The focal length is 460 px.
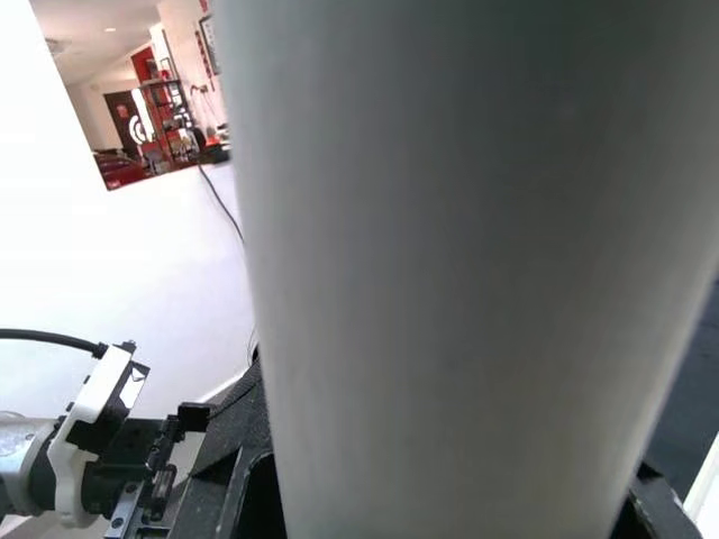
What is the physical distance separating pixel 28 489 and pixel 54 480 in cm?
2.1

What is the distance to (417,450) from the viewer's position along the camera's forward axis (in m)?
0.054

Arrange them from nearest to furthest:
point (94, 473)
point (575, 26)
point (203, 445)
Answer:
point (575, 26), point (203, 445), point (94, 473)

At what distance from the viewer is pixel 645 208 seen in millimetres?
43

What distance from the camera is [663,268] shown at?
4.6 cm

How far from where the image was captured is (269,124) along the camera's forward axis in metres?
0.047

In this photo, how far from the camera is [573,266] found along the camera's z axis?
0.044 m

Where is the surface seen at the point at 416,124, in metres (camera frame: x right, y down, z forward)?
(0.005, -0.013, 0.041)

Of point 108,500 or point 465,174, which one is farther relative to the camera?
point 108,500

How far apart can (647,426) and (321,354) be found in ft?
0.144

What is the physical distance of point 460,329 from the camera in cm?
4.7

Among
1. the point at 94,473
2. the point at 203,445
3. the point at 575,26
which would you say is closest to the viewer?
the point at 575,26

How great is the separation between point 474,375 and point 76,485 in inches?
11.41

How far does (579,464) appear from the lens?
55mm

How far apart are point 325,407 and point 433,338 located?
0.056 feet

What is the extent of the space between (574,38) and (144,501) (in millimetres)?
300

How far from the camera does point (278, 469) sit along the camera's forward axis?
0.062m

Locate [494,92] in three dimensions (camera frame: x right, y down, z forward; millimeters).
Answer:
(12, -15, 39)

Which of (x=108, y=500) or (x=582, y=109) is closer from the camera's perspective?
(x=582, y=109)

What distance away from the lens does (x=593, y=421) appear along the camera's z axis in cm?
5.3

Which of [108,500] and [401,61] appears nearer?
[401,61]

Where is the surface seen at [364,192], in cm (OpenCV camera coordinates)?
(0.0, -0.7, 4.4)

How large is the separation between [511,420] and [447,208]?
0.026m
